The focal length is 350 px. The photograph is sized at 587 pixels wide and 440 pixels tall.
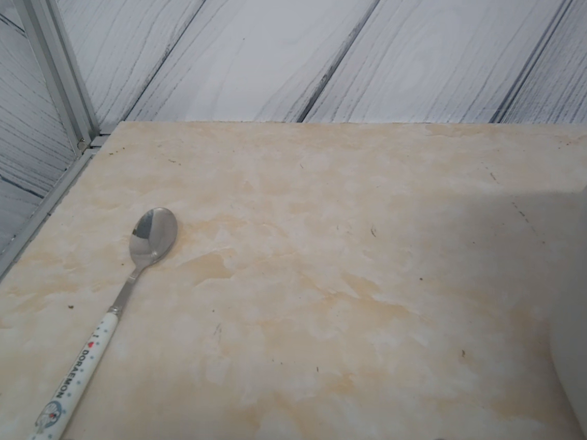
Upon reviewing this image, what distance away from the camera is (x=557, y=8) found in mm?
389

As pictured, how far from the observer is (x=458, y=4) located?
38.4 centimetres

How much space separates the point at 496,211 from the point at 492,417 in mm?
172

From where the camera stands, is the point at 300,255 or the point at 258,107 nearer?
the point at 300,255

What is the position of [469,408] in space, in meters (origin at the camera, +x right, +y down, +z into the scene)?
(0.089, 0.092, 0.189)

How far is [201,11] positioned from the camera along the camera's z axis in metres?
0.37

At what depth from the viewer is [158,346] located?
0.20 m

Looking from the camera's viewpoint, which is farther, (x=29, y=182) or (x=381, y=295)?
(x=29, y=182)

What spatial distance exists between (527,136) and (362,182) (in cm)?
19.4

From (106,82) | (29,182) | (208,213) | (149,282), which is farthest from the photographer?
(106,82)

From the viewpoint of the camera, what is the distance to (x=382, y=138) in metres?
0.39

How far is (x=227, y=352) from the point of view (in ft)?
0.65

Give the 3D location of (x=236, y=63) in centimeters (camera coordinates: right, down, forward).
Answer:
(-6.7, -16.3, 40.1)

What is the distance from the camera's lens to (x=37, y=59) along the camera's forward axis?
355 millimetres

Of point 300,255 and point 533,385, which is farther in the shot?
point 300,255

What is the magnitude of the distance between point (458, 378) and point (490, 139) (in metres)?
0.28

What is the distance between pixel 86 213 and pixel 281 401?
0.22 metres

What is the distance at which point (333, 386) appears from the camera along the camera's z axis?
0.19m

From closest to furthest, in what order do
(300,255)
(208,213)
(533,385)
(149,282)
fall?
(533,385) < (149,282) < (300,255) < (208,213)

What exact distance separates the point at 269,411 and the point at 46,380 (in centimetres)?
12.9

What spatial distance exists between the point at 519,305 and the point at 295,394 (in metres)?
0.16

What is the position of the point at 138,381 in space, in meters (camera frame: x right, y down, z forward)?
(-0.088, 0.086, 0.179)

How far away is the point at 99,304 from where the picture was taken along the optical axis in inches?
8.45
